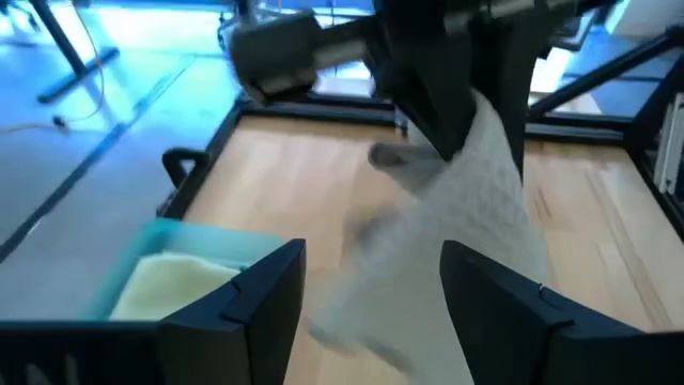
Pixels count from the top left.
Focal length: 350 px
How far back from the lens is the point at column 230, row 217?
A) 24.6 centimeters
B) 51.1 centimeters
B
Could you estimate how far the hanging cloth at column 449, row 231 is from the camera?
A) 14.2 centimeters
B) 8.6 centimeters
A
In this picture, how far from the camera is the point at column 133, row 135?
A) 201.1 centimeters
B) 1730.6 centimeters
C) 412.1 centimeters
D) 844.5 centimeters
A
